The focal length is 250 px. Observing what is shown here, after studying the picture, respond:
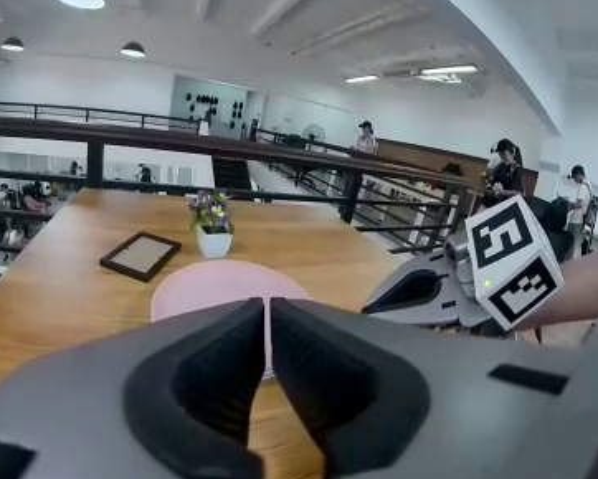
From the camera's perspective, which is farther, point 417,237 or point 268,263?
point 417,237

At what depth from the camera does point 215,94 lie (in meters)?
4.68

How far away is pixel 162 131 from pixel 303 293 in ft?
2.59

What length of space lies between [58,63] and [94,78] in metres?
0.87

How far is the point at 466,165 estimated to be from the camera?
4212mm

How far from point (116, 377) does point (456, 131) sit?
5.68 metres

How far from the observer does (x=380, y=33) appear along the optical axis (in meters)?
3.48

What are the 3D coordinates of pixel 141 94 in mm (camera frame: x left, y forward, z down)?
(3246, 3910, -2885)

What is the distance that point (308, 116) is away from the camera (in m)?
5.43

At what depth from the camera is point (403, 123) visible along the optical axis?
5.10m

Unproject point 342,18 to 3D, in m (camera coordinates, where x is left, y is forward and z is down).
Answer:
(-0.909, 3.259, -3.721)

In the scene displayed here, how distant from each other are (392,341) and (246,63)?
595.9 cm

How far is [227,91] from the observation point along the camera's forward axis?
4.75 m

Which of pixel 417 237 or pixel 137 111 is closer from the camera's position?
pixel 417 237

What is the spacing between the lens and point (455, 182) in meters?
1.82

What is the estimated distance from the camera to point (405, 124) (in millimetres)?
5079

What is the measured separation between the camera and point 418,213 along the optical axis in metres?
2.47

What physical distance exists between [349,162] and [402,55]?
465.9 centimetres

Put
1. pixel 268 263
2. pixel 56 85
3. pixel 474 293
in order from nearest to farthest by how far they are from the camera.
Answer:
pixel 474 293, pixel 268 263, pixel 56 85

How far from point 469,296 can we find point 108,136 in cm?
104.3

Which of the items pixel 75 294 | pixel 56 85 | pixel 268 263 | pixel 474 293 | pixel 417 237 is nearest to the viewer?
pixel 474 293

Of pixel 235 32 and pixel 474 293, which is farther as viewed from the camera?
pixel 235 32

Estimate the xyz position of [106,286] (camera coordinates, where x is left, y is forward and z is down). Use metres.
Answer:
(0.323, 0.362, 0.097)
